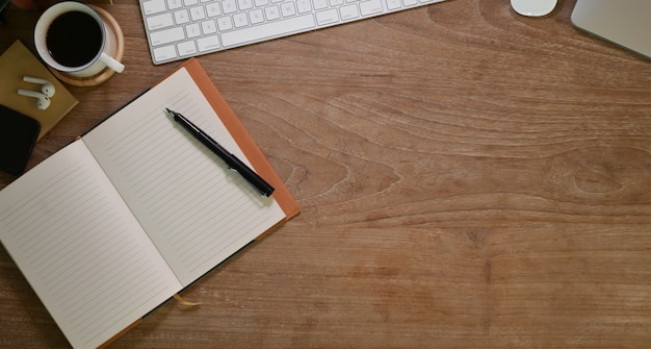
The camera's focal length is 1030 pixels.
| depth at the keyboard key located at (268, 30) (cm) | 102.2 |
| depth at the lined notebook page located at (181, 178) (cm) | 101.6 |
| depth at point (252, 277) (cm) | 102.3 |
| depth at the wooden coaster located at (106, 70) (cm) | 101.6 |
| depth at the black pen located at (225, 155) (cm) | 100.8 |
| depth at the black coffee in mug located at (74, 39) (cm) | 99.3 |
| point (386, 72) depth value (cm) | 103.2 |
